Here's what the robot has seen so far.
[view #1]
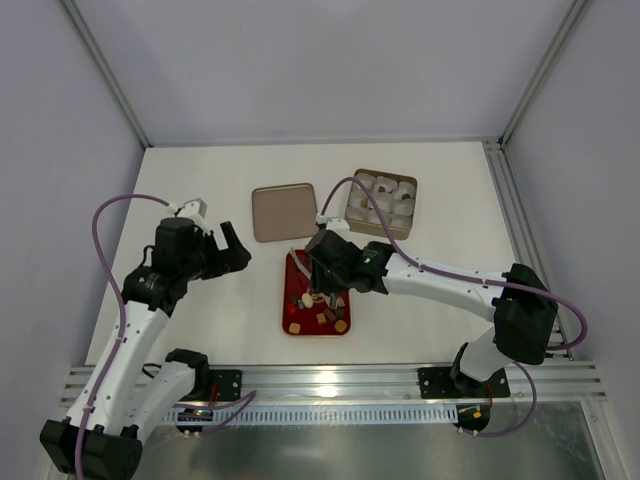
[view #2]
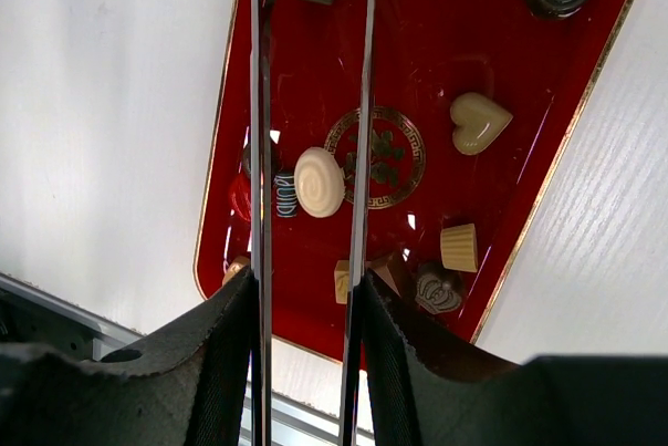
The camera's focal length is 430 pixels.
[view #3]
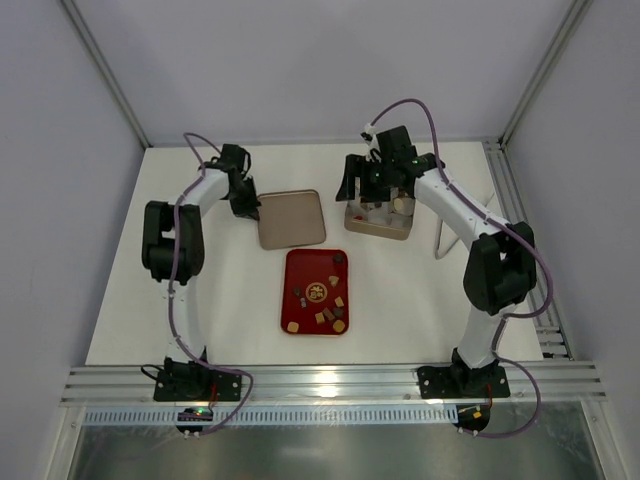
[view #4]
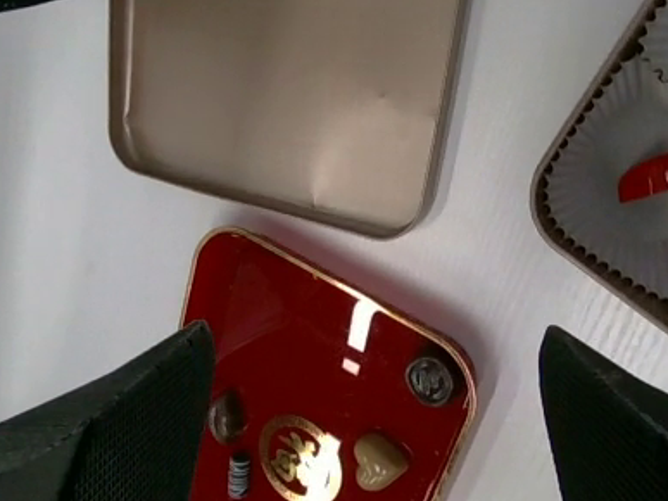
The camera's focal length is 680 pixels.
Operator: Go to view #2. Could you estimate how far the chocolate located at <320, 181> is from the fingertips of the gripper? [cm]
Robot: 9.3 centimetres.
